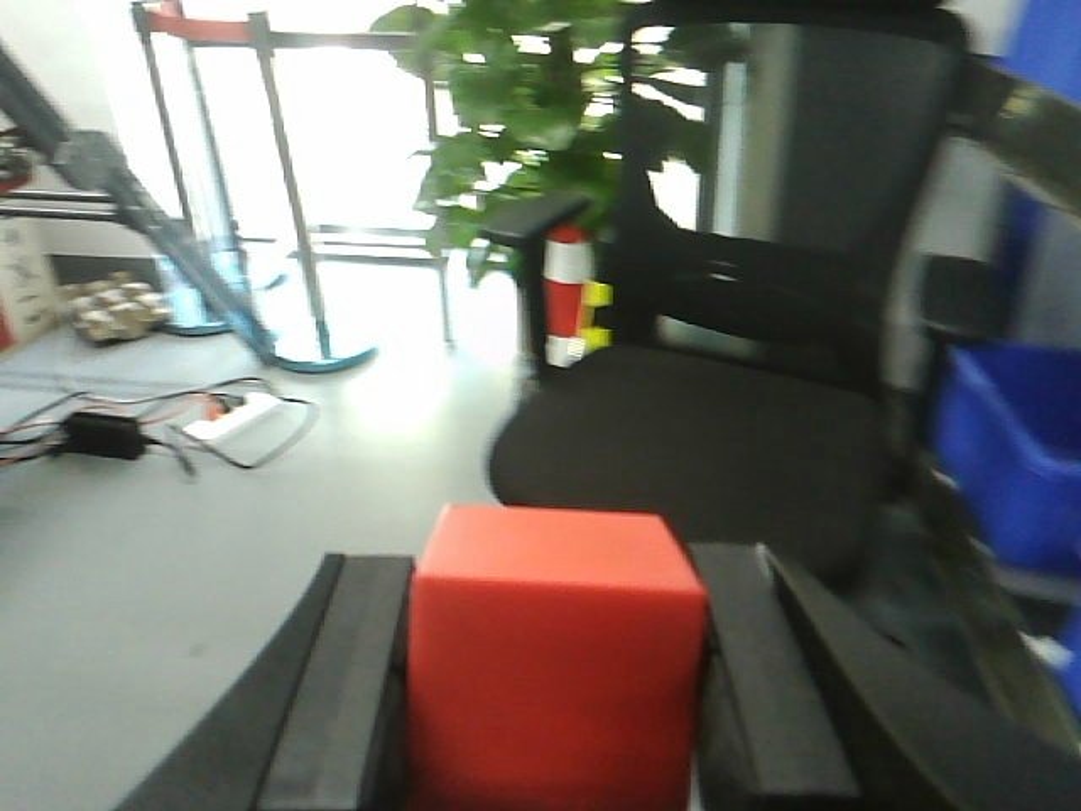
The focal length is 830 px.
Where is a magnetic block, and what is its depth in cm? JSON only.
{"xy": [558, 620], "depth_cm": 8.8}
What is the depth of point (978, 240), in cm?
134.1
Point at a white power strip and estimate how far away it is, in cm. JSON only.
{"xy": [260, 404], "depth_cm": 199.5}
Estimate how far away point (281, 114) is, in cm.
191.5
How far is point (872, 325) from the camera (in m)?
1.156
